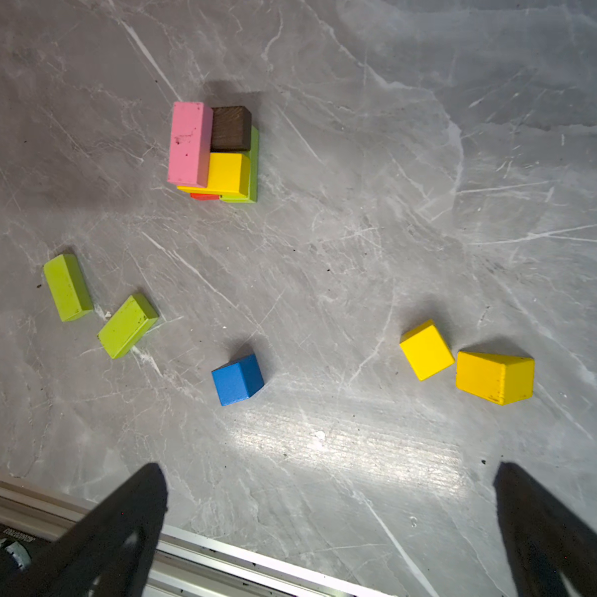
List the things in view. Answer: Coloured blocks, grey marbled surface, metal rail, gripper fingers
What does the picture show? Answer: Colourful blocks, some stacked together, lie on a grey marbled surface, with dark gripper fingers at the lower corners.
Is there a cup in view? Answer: No, there isn't.
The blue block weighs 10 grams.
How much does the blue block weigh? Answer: 10 grams
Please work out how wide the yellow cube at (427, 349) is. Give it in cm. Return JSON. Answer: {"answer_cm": 2.9}
